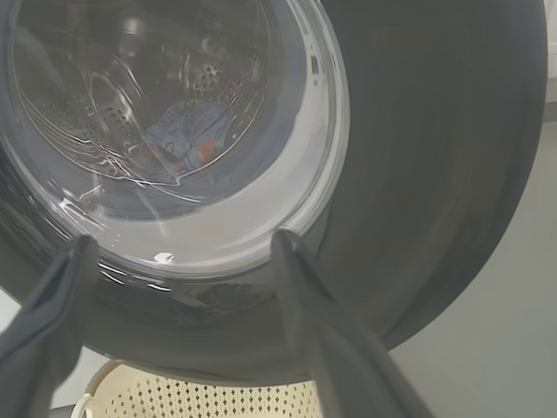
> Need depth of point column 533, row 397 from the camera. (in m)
Point column 533, row 397 sits about 0.657 m away.
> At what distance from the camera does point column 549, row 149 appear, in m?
Point column 549, row 149 sits about 1.307 m away.
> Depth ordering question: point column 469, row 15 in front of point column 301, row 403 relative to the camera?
Yes.
